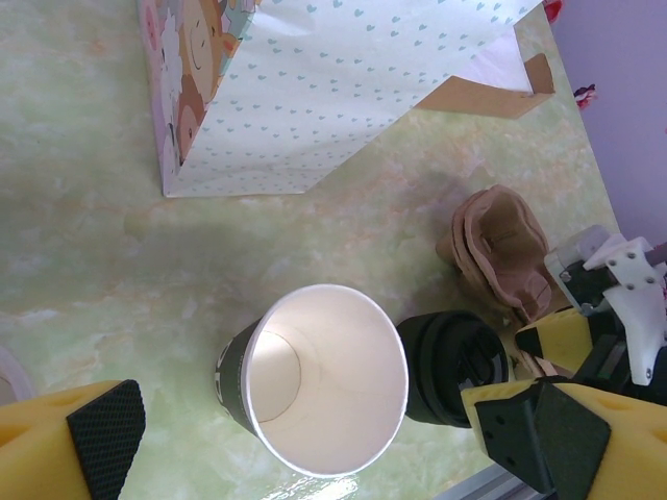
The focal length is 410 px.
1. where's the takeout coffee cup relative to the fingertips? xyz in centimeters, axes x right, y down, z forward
(-0.7, 6.3, 17.3)
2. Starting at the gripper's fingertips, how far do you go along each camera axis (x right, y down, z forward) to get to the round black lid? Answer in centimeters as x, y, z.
(8.5, 5.4, 19.7)
